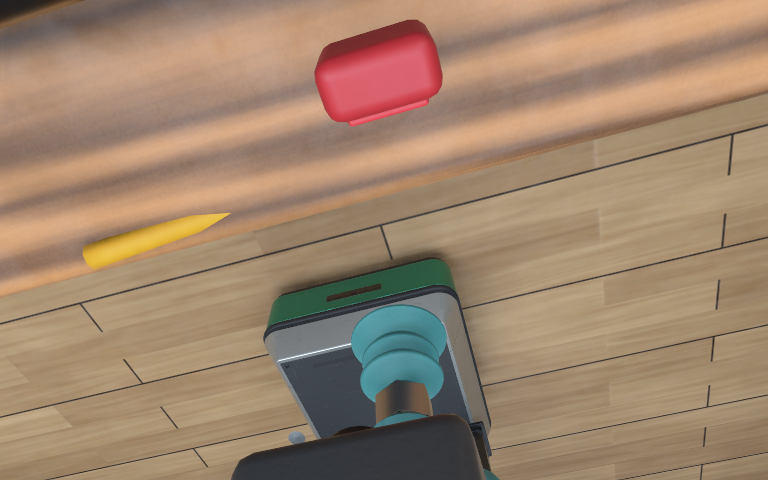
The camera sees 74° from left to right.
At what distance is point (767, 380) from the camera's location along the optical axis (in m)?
1.636

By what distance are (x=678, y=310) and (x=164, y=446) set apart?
5.517ft

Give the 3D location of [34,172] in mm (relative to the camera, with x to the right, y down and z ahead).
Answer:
(-230, -44, 335)

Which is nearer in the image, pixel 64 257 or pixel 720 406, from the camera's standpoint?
pixel 64 257

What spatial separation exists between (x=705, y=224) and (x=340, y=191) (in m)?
1.289

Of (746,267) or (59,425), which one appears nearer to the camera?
(746,267)

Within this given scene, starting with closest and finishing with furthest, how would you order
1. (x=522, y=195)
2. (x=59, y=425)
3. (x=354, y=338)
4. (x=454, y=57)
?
1. (x=354, y=338)
2. (x=454, y=57)
3. (x=522, y=195)
4. (x=59, y=425)

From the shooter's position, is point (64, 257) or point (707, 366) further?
point (707, 366)

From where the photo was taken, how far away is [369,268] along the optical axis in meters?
1.352

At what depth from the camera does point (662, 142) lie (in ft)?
3.894

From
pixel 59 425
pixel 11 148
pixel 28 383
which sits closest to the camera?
pixel 11 148

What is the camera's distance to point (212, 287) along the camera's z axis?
1.369m

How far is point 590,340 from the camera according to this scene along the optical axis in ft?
4.978

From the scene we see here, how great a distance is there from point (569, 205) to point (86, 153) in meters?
1.146

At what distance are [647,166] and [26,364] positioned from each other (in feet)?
5.870

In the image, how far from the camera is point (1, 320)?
1406 millimetres

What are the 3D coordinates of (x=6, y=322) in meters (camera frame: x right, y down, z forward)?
(-1.046, 0.229, 1.411)

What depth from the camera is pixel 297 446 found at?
65mm

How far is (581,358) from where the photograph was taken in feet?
5.106

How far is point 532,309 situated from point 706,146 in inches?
23.27

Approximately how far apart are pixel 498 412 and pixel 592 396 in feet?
1.004

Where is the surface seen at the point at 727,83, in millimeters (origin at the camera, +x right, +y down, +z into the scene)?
(215, -98, 318)

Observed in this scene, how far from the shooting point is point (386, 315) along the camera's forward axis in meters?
0.126
